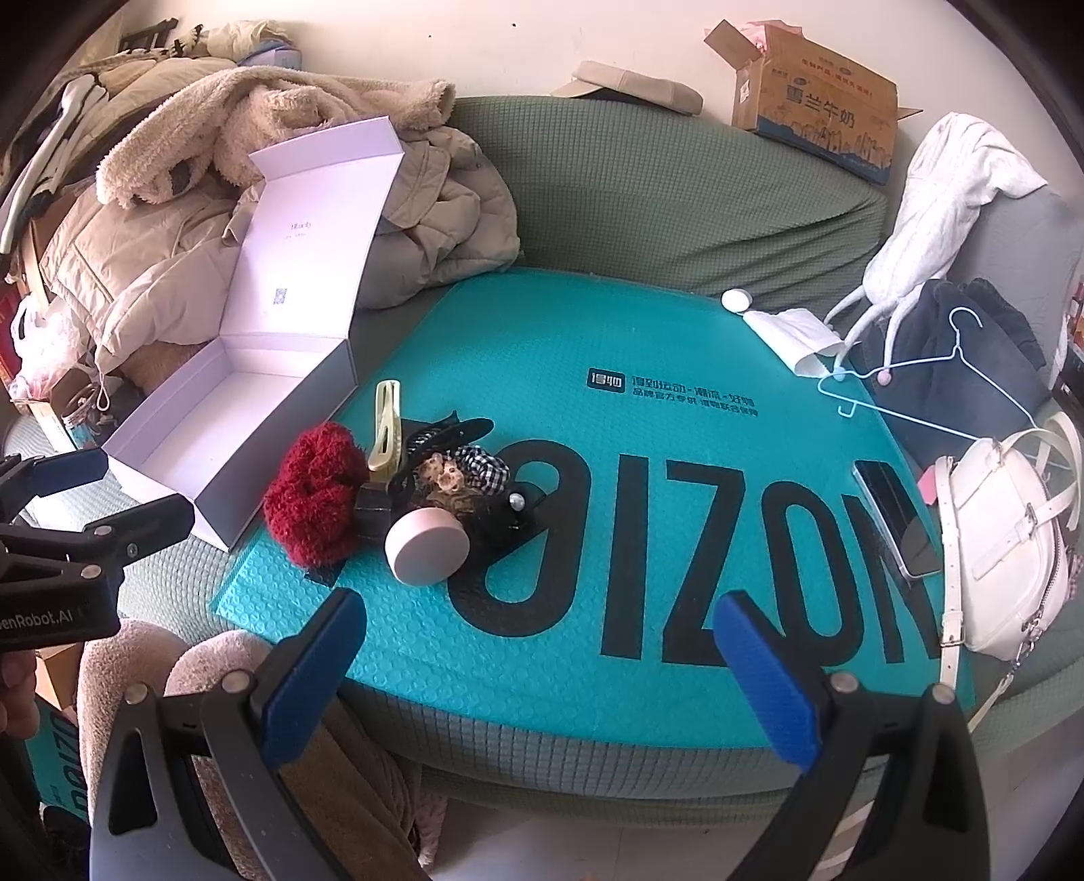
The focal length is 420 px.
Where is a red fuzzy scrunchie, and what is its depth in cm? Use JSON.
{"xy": [314, 490], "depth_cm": 25.3}
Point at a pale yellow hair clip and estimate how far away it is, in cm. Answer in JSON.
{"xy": [385, 423], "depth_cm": 33.5}
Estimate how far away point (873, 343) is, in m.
0.458
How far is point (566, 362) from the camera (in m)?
0.448
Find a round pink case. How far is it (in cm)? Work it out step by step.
Pixel: (428, 544)
Edge pixels: (387, 562), (464, 531)
Apparent size = √((464 - 387)² + (562 - 531)²) = 83 px
Real size ≈ 4.9 cm
Distance from the camera = focal length · real size / apparent size = 420 · 4.9 / 83 = 24.8 cm
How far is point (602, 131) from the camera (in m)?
0.514
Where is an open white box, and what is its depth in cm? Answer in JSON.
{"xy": [204, 434], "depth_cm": 34.8}
